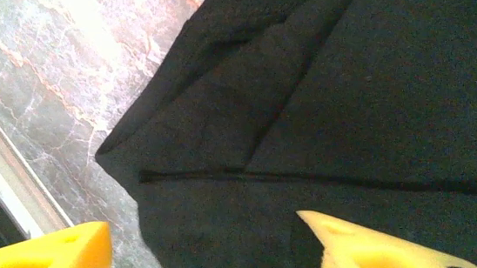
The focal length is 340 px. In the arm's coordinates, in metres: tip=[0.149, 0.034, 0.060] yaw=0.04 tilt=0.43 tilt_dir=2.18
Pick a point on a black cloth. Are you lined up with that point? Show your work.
Black cloth: at (316, 88)
Where the gripper would land: (229, 177)
Error right in the image ≈ 0.033 m
Error up in the image ≈ 0.036 m
Image right, in the arm's axes = (cos(yaw), sin(yaw)) = (cos(0.04), sin(0.04)) = (0.999, 0.040)
Image up, in the arm's axes = (-sin(yaw), cos(yaw)) = (-0.040, 0.999)
Move = error right × image right + error up × image up = 0.033 × (0.999, 0.040) + 0.036 × (-0.040, 0.999) = (0.032, 0.037) m
New position = tip + move = (0.149, 0.034) + (0.032, 0.037) = (0.181, 0.071) m
Length of the move = √(0.032² + 0.037²) = 0.049 m
Lined up (within 0.02 m)? 0.049 ≥ 0.02, so no
